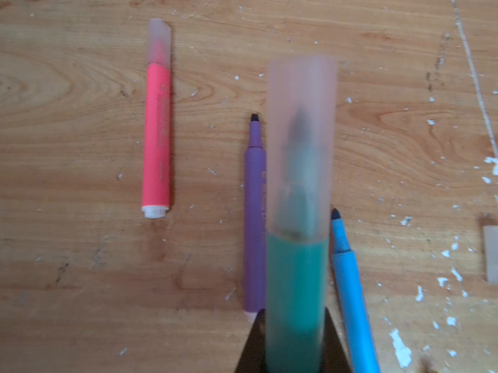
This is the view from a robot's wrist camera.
For someone opposite the camera, to bring the purple pen at (254, 215) closer to the pink pen at (156, 138), should I say move it to your right or left? Answer: Right.
To push the pink pen at (156, 138) away from the blue pen at (353, 304), which side of the pink pen at (156, 138) does my hand go on, left or right, from the camera's view? Answer: Right.
If the photo were read like a map with north at the top, which of the blue pen at (353, 304) or the purple pen at (254, 215) would be further south? Answer: The blue pen.
Tearing strips off a print of this image starting at its bottom, which of the purple pen at (254, 215) or the blue pen at (353, 304) is torn away first? Answer: The blue pen.
A cursor meant for the purple pen at (254, 215) was placed on the blue pen at (353, 304) by mistake. Which direction, as seen in this photo, corrects it: right or left? Answer: Left.
